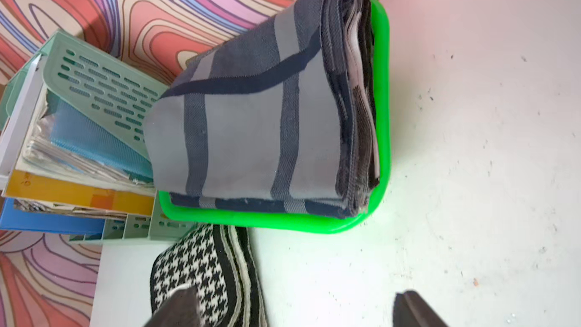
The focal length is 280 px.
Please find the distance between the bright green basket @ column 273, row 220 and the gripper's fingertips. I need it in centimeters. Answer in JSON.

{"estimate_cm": 23.0}

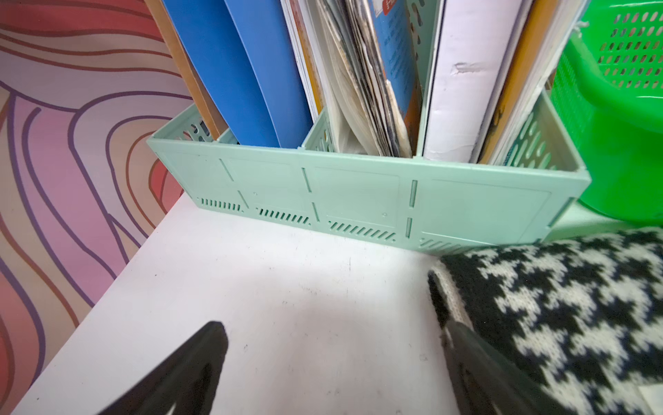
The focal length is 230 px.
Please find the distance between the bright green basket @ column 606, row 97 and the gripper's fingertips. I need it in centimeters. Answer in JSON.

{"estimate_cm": 21.2}

